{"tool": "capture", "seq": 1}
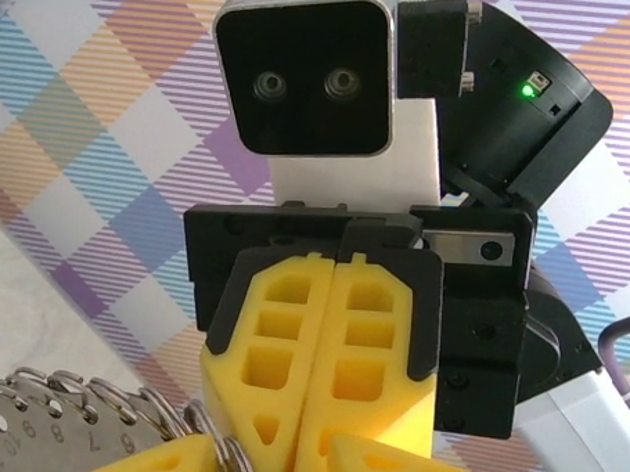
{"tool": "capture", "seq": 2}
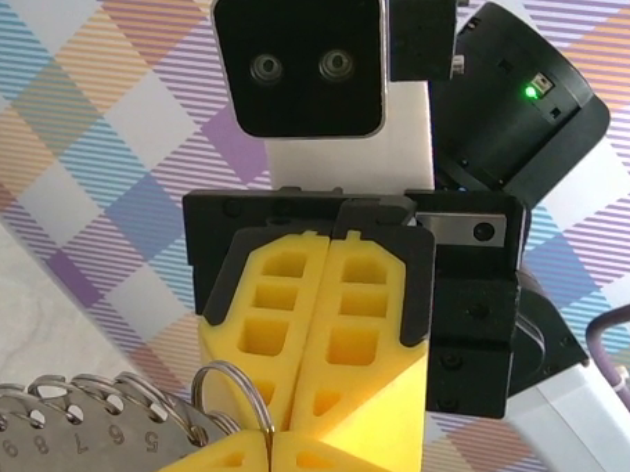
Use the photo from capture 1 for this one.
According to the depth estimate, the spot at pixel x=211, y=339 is 12 cm from the camera.
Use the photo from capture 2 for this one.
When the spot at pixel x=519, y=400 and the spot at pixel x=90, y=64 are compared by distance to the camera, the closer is the spot at pixel x=519, y=400.
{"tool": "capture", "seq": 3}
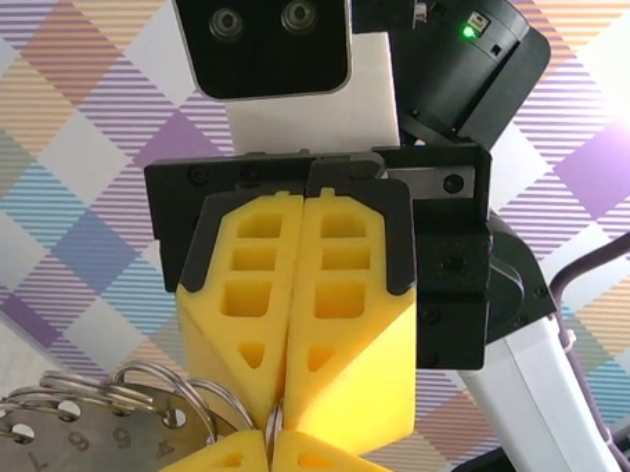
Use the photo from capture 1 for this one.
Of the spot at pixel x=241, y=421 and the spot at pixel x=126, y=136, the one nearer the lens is the spot at pixel x=241, y=421.
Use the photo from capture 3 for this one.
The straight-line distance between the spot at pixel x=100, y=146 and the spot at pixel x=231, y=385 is 62 cm.
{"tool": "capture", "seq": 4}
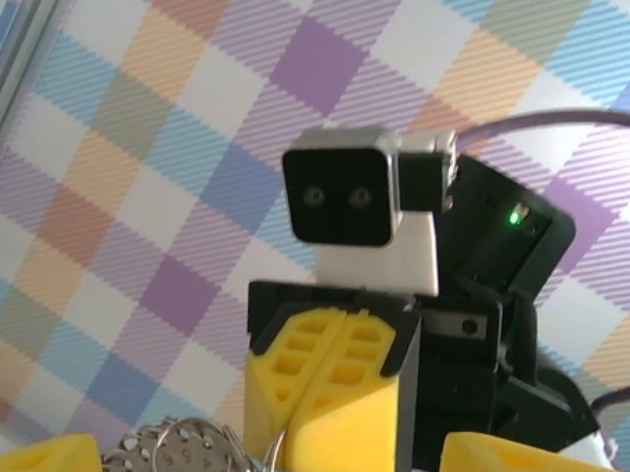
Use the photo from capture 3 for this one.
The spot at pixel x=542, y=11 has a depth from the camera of 60 cm.
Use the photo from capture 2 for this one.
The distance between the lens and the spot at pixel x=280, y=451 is 8 cm.
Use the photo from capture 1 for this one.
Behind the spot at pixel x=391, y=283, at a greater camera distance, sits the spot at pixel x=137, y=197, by 56 cm.
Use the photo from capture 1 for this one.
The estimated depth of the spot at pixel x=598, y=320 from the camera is 68 cm.
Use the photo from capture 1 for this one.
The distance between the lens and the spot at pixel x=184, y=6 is 61 cm.
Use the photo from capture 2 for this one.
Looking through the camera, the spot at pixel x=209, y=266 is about 17 cm away.
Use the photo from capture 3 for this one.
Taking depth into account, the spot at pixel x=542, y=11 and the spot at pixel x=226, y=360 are 61 cm apart.
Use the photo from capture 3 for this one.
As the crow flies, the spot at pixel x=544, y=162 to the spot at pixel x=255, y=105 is 56 cm.
